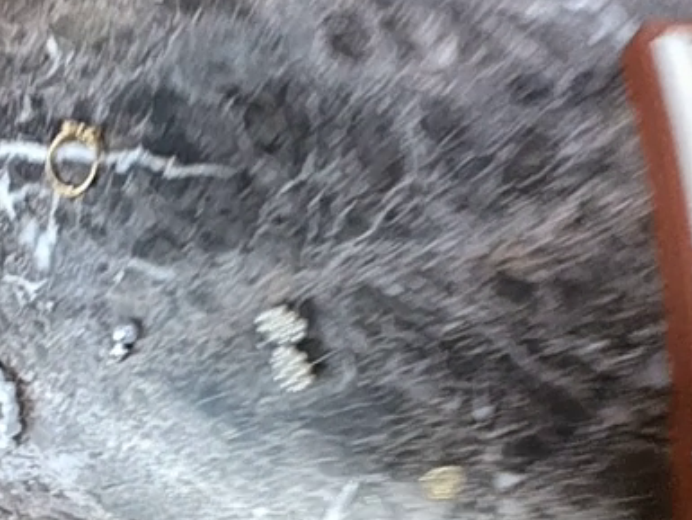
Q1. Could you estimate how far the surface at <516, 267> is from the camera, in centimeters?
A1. About 16.6 cm.

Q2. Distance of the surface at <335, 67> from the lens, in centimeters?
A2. Estimated at 17.9 cm.

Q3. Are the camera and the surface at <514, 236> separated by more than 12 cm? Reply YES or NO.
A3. YES

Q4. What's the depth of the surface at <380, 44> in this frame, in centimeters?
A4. Looks like 17.7 cm.

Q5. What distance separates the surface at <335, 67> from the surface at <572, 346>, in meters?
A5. Roughly 0.105 m in a straight line.

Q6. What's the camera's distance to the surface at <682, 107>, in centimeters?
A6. 14.1 cm, roughly.

